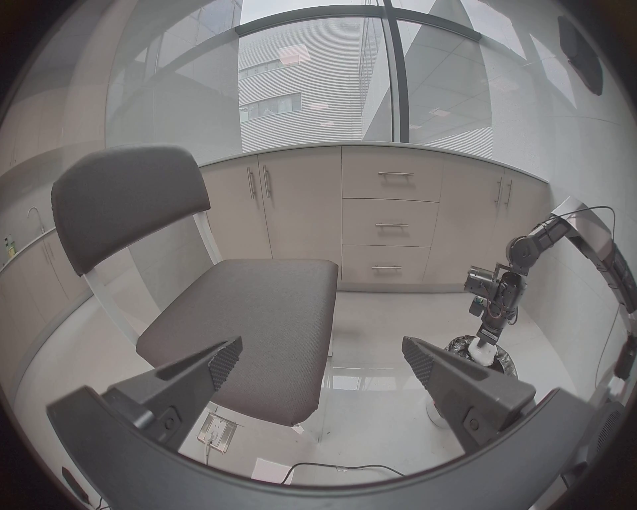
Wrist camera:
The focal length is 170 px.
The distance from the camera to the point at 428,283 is 85 centimetres.
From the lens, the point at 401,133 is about 88 centimetres away.
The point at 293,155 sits 67 centimetres from the camera.
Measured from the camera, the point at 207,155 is 84 centimetres away.
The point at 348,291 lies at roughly 102 centimetres from the camera.
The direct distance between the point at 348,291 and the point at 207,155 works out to 120 centimetres.
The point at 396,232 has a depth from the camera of 76 centimetres.
